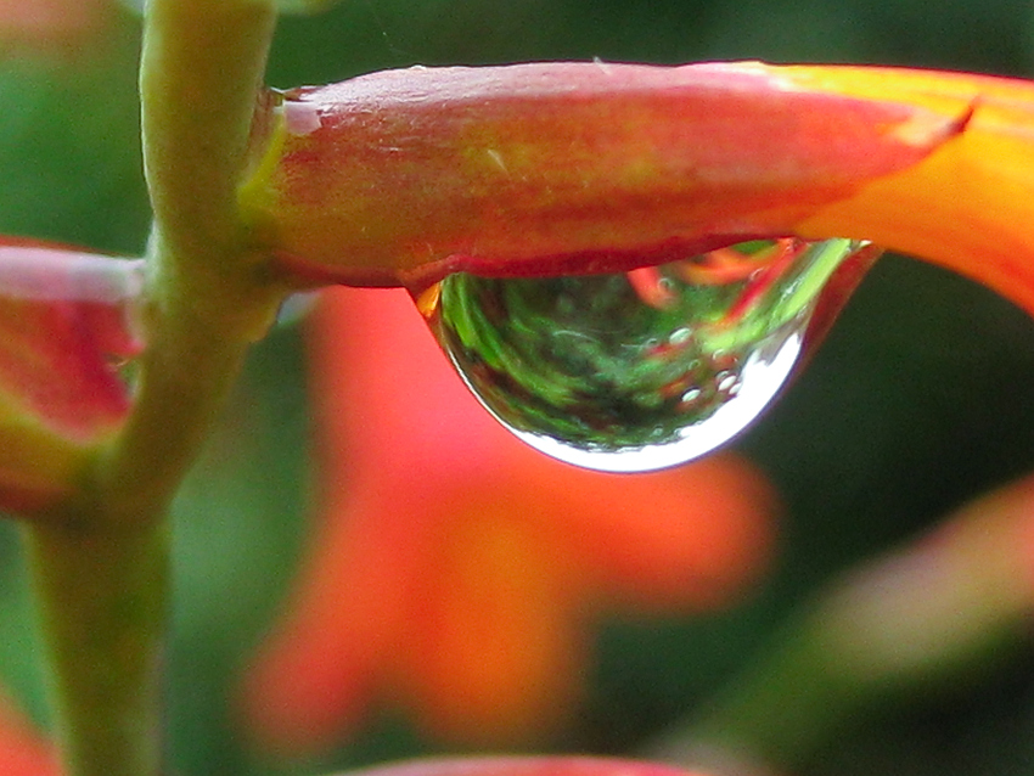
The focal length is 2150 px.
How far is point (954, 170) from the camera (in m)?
0.027
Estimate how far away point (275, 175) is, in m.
0.027
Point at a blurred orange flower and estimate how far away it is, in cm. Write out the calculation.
Pixel: (471, 551)
Endpoints: (310, 555), (766, 544)
Size in the image = sqrt((766 - 310)^2 + (555 - 544)^2) = 456 px
Real size ≈ 1.5 cm
Distance = focal length * real size / size in the image = 2150 * 1.5 / 456 = 7.1 cm
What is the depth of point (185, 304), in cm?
2.9
